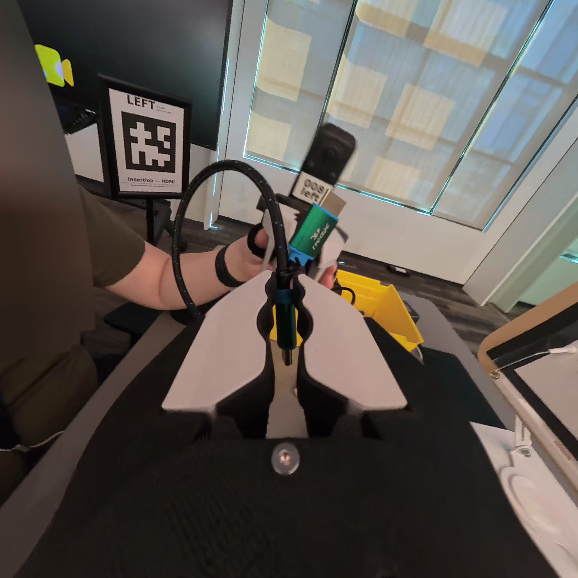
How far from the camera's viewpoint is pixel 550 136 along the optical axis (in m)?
2.39

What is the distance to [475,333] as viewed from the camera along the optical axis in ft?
7.65

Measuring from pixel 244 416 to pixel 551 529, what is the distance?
1.718 feet

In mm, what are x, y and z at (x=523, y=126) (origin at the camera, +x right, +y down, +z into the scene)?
(2328, -1615, 2412)

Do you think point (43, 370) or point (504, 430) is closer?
point (43, 370)

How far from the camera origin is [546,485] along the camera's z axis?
37.9 cm

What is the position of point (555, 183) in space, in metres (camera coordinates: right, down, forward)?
(2.708, -1.072, 2.463)

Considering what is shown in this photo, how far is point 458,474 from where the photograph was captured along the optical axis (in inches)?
2.02

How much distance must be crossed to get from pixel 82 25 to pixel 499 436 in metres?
1.97

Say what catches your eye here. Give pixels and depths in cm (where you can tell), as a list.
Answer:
- hdmi cable [177,225]
- yellow bin [387,309]: 59.6 cm
- grey table [73,441]: 27.7 cm
- framed marker sign [149,147]: 75.1 cm

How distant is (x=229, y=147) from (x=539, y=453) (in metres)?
2.96

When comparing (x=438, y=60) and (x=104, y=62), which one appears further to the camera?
(x=438, y=60)

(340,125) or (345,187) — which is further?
(345,187)

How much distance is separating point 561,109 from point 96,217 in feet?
12.70

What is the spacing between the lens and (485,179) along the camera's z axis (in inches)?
104.82

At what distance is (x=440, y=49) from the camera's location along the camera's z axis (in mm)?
2143

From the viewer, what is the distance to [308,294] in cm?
10.8

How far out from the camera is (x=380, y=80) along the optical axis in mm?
2259
